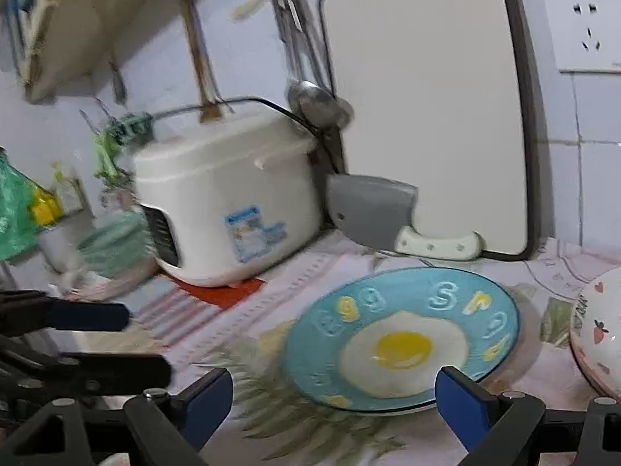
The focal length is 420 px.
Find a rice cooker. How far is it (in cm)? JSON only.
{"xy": [227, 196], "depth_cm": 50.1}
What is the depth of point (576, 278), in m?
0.377
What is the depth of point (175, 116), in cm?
92.8
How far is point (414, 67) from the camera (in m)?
0.436
